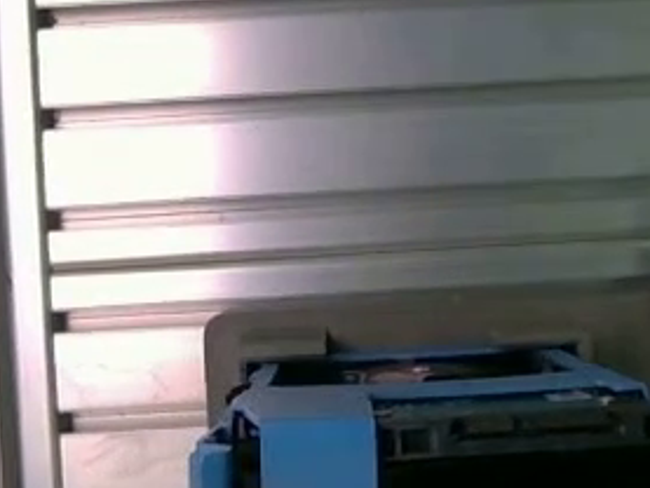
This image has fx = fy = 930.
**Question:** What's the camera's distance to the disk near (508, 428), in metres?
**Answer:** 0.213 m.

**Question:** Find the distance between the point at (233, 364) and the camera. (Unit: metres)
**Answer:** 0.358 m.

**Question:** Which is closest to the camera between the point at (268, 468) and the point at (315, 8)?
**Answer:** The point at (268, 468).

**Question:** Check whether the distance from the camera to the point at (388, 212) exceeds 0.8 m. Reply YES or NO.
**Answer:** NO.

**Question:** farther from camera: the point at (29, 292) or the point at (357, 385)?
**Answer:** The point at (29, 292).

